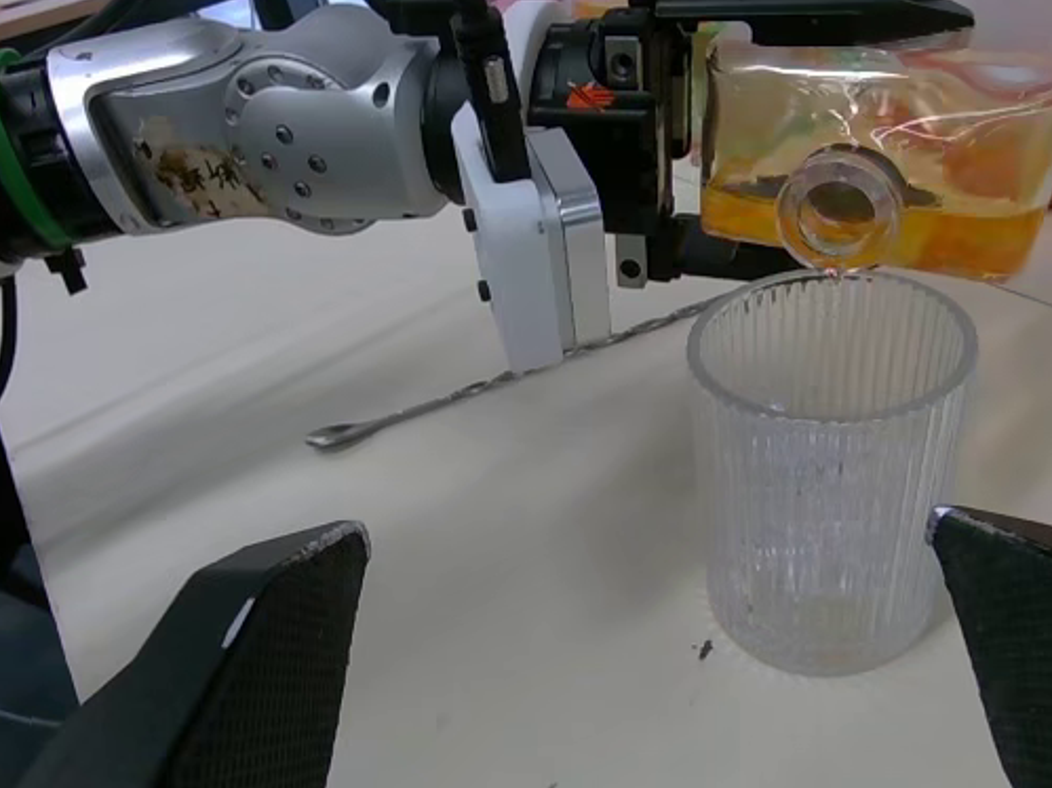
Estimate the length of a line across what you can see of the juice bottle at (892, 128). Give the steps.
Physical size ~ 4.9 cm
Opposite edges: (883, 262), (898, 49)
Size in the image = sqrt((898 - 883)**2 + (262 - 49)**2) = 214 px
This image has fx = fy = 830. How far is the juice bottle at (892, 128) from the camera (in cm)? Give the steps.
Distance = focal length * physical size / size in the image = 830 * 4.9 / 214 = 19.0 cm
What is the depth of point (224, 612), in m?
0.071
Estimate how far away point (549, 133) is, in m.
0.196
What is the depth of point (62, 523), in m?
0.338
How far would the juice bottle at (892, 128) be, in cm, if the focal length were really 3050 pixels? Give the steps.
Distance = focal length * physical size / size in the image = 3050 * 4.9 / 214 = 69.8 cm
